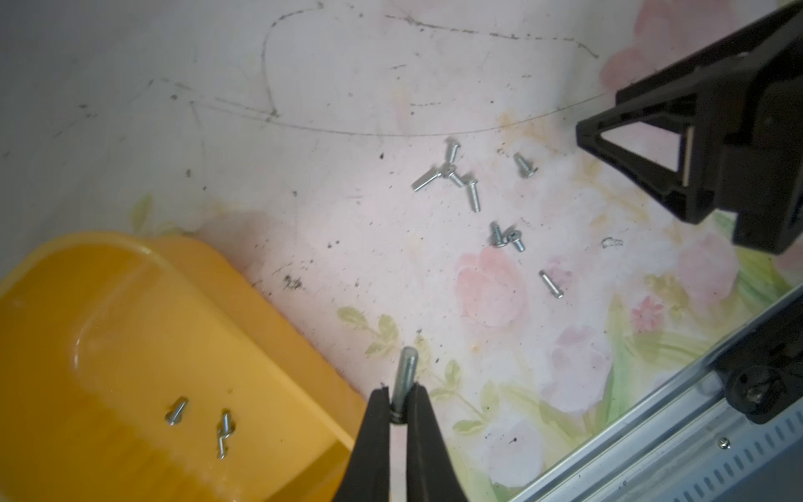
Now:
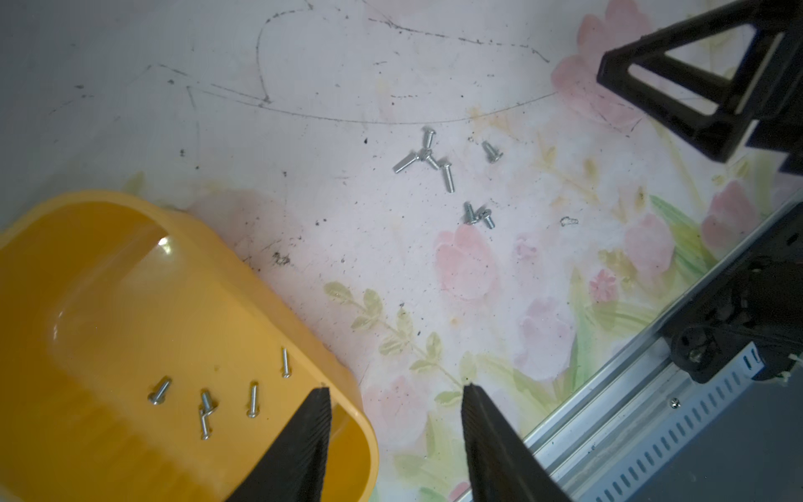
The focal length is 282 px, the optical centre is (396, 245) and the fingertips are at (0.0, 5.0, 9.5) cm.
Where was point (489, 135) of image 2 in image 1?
[522, 146]
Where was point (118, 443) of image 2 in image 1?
[141, 457]
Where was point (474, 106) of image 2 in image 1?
[505, 113]
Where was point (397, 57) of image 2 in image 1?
[417, 59]
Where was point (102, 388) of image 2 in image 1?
[123, 406]
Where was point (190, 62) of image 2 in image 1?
[193, 75]
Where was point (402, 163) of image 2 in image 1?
[422, 180]
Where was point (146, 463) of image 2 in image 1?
[167, 477]
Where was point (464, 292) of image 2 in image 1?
[487, 319]
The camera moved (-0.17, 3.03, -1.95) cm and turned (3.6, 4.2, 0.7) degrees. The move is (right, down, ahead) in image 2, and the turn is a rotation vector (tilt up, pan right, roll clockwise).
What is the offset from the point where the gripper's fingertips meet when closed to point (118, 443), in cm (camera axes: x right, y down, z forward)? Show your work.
In image 1: (141, 457)
Lens distortion: small
With the camera's turn undone = (141, 457) rotated by (-3.6, -4.2, -0.7) degrees = (88, 508)
Parallax in y = 508 - 443 = 65 px
Pixels from centre = 508 - 245 = 263 px
Depth = (focal length · move down - pixels from centre · move ahead) / parallax = (282 · 3.03 - 263 · (-1.95)) / 65 = (854.46 - (-512.85)) / 65 = 1367.31 / 65 = 21.0 cm
Right of the camera ≈ -20.8 cm
Down from the camera ≈ 13.8 cm
From the fingertips = (right, down, depth) - fingertips = (-20.8, 13.8, 21.0) - (0.0, 5.0, 9.5) = (-20.8, 8.8, 11.5) cm
Would closing now pinch that exact spot? no
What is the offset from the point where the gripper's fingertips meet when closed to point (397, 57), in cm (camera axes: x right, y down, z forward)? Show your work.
In image 1: (417, 59)
Lens distortion: small, but non-square pixels can throw off triangulation
Depth ≈ 21.9 cm
Right of the camera ≈ 0.0 cm
Down from the camera ≈ -13.7 cm
From the fingertips = (right, down, depth) - fingertips = (0.0, -13.7, 21.9) - (0.0, 5.0, 9.5) = (0.0, -18.7, 12.4) cm
Would closing now pinch that exact spot? no
